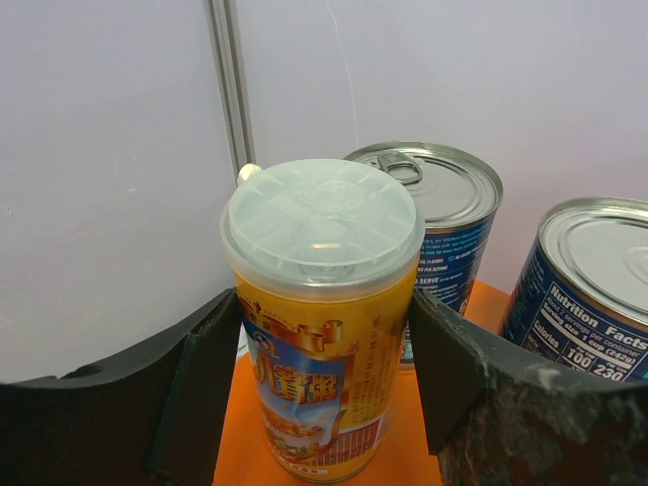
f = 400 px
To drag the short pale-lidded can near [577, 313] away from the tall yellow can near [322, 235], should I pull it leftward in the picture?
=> No.
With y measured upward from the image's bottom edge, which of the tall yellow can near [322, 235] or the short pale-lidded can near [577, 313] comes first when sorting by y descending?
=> The tall yellow can.
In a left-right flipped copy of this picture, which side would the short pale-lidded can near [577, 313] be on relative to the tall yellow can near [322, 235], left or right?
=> Left.
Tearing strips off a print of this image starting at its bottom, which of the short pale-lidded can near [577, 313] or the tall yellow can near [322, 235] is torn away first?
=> The short pale-lidded can.
